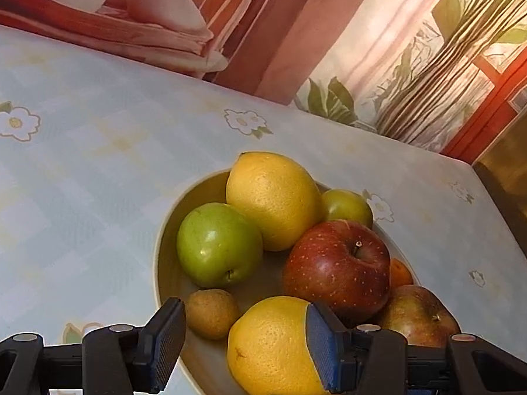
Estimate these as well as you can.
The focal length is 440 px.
The width of the green apple @ (219, 243) is 4.4cm.
In this photo, of the beige plate and the large yellow citrus @ (268, 186), the more distant one is the large yellow citrus.
In camera coordinates, the green apple @ (219, 243) has a depth of 21.5cm.
